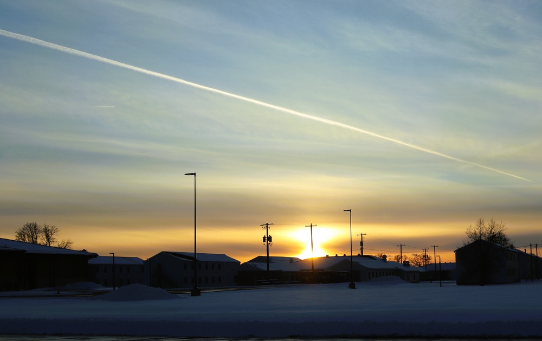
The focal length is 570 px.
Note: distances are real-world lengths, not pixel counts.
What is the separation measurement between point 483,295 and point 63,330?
38.8 metres

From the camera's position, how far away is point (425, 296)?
49562 millimetres

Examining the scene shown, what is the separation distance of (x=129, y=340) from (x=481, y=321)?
1373cm

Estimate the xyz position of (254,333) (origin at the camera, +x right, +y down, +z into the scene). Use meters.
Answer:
(-0.67, 6.60, 22.98)

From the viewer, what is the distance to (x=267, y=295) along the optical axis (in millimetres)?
57312

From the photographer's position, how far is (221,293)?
212 feet

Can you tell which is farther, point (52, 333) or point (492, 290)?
point (492, 290)

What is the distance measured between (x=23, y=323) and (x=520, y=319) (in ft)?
71.2

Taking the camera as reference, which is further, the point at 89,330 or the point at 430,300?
the point at 430,300

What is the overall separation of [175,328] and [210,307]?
12292mm

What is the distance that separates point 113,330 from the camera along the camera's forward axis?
2489 centimetres

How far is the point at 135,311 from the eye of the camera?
32344 mm

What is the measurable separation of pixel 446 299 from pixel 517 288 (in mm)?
42977

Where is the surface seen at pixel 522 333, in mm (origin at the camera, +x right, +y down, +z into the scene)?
(9295, 6023, 20969)

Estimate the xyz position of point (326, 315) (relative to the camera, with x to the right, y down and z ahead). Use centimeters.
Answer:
(258, 678, 2662)

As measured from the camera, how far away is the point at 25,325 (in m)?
26.1

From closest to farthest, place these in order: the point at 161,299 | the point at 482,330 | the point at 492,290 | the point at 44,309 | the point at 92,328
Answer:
the point at 482,330 → the point at 92,328 → the point at 44,309 → the point at 161,299 → the point at 492,290

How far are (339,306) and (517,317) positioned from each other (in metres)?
13.7

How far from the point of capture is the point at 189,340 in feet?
70.8

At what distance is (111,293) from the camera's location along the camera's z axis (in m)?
48.9

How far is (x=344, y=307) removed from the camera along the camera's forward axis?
33500 millimetres

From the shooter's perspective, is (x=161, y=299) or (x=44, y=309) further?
(x=161, y=299)

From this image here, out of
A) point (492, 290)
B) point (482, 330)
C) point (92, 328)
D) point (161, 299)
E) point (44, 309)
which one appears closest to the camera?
point (482, 330)
